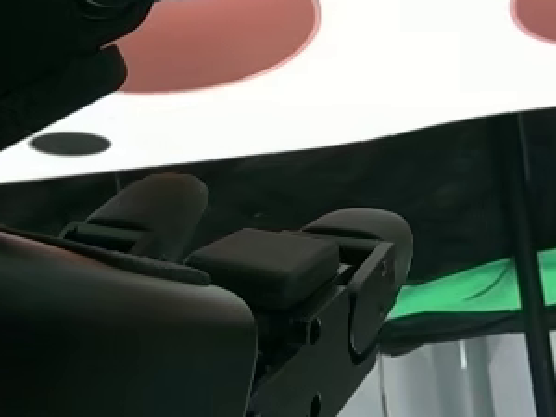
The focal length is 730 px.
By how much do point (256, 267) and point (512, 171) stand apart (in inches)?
27.79

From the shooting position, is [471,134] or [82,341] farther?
[471,134]

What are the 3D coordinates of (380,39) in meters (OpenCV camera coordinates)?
(0.057, -0.093, 0.397)

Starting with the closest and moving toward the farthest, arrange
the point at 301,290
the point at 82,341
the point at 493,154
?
the point at 82,341 → the point at 301,290 → the point at 493,154

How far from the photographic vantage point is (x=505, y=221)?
30.84 inches

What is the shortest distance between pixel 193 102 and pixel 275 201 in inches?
16.58

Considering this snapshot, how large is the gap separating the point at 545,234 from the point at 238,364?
74.0cm

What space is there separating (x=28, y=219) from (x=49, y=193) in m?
0.042

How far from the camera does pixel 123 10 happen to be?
0.306 ft

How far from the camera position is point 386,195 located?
0.829 meters

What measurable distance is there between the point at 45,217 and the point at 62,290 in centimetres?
90.9

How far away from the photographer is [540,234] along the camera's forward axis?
775 millimetres

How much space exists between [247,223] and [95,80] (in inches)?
30.61

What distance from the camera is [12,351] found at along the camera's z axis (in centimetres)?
6.6

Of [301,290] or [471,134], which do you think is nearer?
[301,290]

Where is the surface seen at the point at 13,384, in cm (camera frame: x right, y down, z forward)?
(-2.3, 1.5, 6.7)

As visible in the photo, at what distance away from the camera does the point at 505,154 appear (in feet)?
2.557

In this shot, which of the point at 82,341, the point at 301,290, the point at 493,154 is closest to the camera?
the point at 82,341

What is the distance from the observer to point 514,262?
78.4 centimetres

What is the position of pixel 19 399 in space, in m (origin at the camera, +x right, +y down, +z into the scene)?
(-0.023, 0.017, 0.067)

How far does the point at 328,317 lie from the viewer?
12.2 centimetres

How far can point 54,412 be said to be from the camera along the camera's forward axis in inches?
2.76
